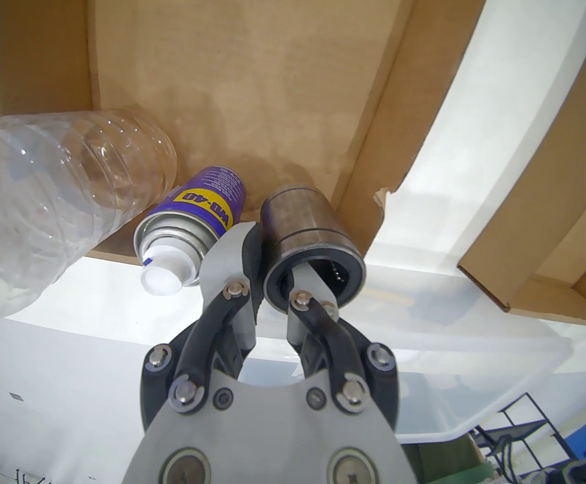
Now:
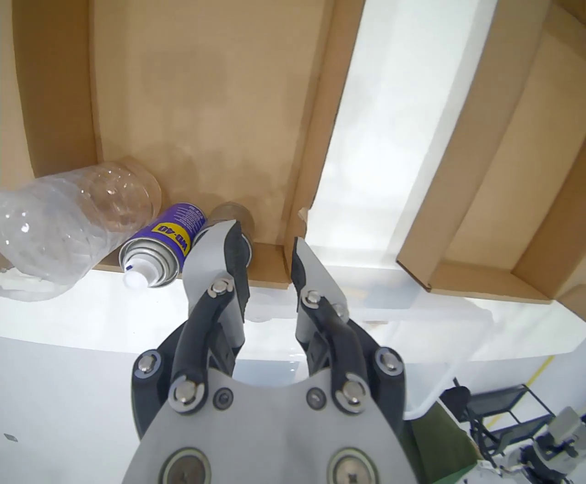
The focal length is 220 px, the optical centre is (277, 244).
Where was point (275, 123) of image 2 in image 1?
[344, 68]
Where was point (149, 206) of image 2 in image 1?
[159, 175]
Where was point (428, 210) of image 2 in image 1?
[516, 209]
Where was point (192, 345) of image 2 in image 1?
on the gripper
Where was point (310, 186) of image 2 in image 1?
[395, 163]
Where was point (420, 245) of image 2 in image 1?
[499, 252]
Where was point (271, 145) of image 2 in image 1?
[333, 102]
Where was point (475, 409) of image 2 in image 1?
hidden
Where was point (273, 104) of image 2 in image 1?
[345, 40]
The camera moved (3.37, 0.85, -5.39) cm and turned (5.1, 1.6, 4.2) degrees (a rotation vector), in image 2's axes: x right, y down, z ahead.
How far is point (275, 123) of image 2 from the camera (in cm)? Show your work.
Same point in image 1: (344, 68)
Lens distortion: too large to triangulate
Depth by eye ≈ 20.5 cm
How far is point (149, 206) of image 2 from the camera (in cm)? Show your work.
Same point in image 1: (159, 175)
Lens distortion: small
Without the rotation = (159, 175) rotated by (-5.1, -1.6, -4.2) degrees = (150, 204)
Shift in y = 204 - 206 = -2 px, too small to triangulate
Depth by eye ≈ 19.9 cm
